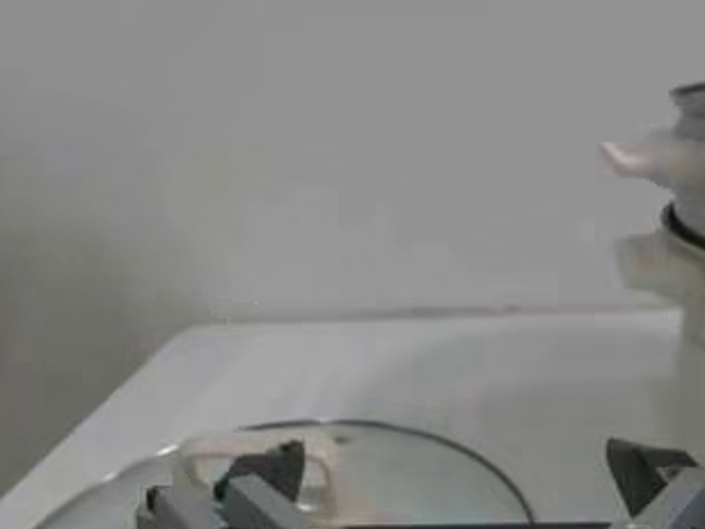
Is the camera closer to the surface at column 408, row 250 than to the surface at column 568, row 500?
no
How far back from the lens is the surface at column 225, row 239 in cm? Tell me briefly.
It's roughly 76.5 centimeters from the lens.
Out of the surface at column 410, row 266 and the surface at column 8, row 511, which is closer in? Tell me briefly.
Looks like the surface at column 8, row 511.
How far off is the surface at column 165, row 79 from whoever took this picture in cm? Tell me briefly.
72.9 centimeters, roughly.
